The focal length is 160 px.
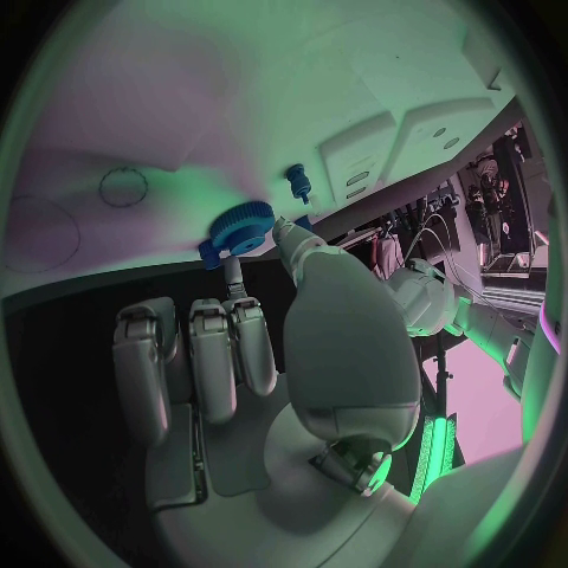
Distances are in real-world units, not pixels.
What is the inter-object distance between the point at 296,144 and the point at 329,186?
0.077 meters

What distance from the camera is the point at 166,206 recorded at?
0.075 meters

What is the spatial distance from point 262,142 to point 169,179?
0.048 m

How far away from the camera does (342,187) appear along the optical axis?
5.46 inches

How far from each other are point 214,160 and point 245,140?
0.056ft

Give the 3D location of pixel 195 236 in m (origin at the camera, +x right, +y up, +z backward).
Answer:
(-0.074, 0.034, -0.126)

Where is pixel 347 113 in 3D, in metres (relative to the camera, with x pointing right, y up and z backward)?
(0.037, 0.075, -0.063)

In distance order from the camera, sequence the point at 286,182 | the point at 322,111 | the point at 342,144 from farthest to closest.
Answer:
the point at 286,182 > the point at 342,144 > the point at 322,111

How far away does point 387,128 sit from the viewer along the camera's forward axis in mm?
73

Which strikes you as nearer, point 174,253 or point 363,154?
point 363,154

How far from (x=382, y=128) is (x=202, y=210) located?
131mm

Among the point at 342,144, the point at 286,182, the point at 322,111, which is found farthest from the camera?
the point at 286,182

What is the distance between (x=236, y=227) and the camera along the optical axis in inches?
4.80

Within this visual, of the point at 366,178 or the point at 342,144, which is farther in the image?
the point at 366,178

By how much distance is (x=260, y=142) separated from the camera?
0.068 metres

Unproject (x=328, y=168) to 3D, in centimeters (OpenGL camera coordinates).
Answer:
(3.5, 6.7, -10.1)

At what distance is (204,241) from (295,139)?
113mm

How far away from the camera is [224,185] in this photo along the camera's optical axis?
0.087 m

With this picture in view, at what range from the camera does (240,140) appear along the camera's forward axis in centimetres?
6.2

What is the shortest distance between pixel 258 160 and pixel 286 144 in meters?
0.017

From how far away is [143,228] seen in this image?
0.079 meters

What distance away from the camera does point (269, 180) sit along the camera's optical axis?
4.05 inches

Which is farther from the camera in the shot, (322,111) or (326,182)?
(326,182)
